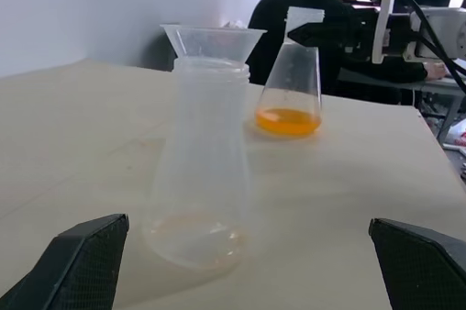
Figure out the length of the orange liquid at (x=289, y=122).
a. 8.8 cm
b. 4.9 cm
a
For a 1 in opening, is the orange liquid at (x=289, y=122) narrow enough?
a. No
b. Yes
a
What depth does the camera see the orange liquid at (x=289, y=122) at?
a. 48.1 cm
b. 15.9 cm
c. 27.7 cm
a
